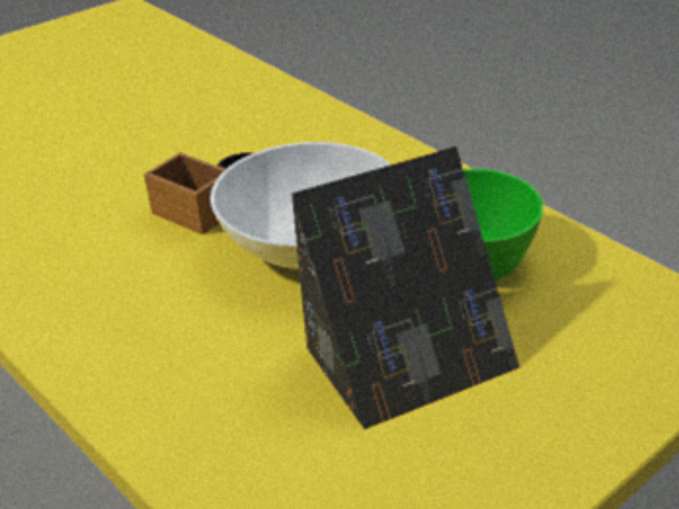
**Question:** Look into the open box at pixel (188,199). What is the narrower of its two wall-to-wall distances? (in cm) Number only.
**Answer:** 4.3

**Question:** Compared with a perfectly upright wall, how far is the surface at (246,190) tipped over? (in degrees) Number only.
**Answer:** 31

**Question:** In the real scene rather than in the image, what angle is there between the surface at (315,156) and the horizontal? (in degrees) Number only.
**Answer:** 69

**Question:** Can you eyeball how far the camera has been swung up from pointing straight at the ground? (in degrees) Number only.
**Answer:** 54

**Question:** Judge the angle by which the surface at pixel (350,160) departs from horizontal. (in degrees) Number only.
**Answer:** 69

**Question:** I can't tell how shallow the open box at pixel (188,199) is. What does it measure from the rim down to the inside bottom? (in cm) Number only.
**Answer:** 4.3

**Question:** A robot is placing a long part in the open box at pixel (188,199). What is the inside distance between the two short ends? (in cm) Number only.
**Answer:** 6.2

